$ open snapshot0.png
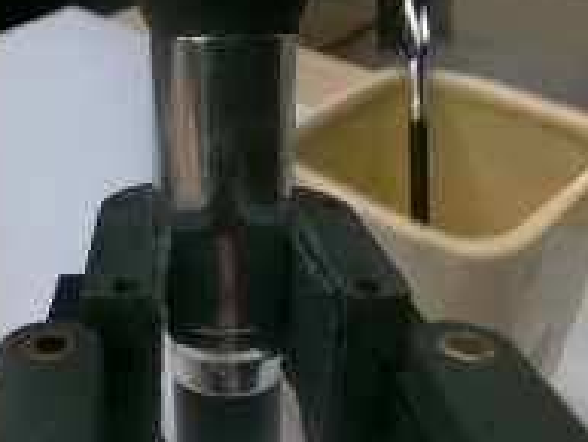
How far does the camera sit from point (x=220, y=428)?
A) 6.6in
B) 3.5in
B
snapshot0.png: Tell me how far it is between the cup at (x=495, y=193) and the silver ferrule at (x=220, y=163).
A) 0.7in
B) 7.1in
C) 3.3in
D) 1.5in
B
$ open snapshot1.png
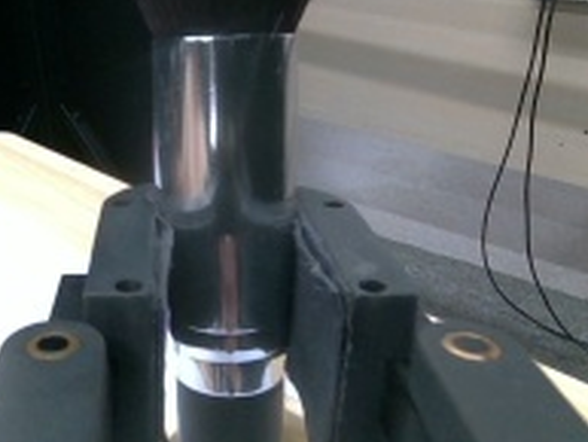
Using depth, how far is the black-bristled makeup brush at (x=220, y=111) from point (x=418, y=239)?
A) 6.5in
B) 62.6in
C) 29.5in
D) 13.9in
B
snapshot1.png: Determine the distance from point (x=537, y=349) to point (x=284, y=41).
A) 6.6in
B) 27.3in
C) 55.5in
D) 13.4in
C
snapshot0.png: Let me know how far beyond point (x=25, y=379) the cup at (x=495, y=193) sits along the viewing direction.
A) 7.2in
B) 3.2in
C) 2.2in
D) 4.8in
A
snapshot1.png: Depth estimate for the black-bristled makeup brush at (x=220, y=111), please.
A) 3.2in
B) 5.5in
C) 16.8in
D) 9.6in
A
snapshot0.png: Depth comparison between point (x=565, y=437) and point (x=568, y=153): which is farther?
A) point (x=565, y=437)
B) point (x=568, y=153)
B
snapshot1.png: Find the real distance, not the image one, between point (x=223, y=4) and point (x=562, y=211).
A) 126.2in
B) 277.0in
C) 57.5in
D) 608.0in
C
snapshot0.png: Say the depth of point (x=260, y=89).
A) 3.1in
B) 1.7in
A
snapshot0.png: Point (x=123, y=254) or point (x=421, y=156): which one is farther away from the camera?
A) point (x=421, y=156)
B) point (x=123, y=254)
A
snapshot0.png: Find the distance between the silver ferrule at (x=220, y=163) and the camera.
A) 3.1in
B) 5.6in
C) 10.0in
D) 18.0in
A
